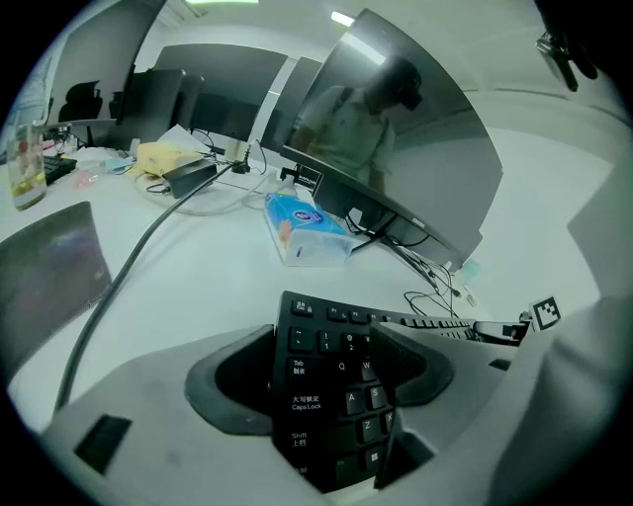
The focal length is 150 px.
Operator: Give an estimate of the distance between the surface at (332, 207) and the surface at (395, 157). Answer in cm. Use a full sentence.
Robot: The real-world distance between the surface at (332, 207) and the surface at (395, 157) is approximately 19.2 cm.
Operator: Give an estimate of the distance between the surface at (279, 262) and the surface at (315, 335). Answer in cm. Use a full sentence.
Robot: The real-world distance between the surface at (279, 262) and the surface at (315, 335) is approximately 9.7 cm.
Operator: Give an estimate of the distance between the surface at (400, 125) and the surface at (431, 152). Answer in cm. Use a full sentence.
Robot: The real-world distance between the surface at (400, 125) and the surface at (431, 152) is approximately 8.9 cm.
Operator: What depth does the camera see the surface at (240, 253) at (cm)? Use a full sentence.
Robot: The surface at (240, 253) is at a depth of 15.7 cm.
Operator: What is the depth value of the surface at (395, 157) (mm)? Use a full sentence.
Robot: The surface at (395, 157) lies at roughly 212 mm from the camera.
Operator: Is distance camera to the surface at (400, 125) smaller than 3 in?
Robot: No.
